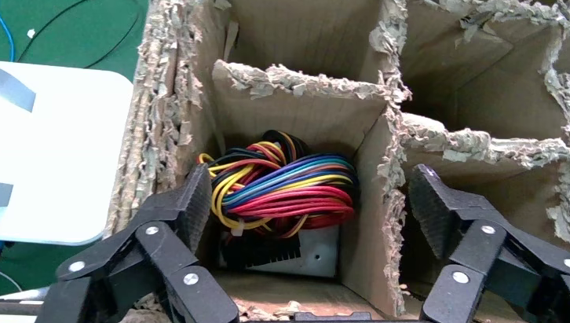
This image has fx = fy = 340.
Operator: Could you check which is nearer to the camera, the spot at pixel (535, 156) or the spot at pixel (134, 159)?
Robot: The spot at pixel (134, 159).
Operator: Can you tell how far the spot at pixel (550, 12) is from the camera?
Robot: 6.4in.
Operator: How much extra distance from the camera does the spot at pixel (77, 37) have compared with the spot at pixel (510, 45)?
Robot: 39.6in.
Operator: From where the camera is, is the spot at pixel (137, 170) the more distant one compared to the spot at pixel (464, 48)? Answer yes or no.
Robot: No.
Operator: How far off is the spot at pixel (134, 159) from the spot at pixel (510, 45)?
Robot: 7.7in.
